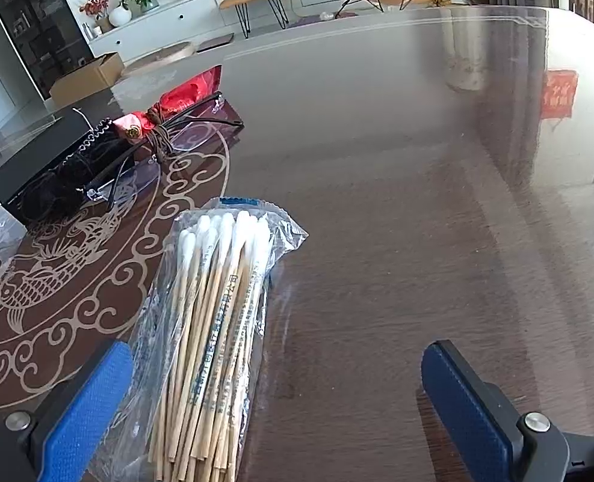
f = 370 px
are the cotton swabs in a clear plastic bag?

yes, they are

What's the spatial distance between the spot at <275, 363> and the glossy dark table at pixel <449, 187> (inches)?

about 4.8 inches

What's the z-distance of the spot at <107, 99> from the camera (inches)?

about 17.9 inches

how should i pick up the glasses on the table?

gently by the frame, not the lenses

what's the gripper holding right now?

nothing, its jaws are open

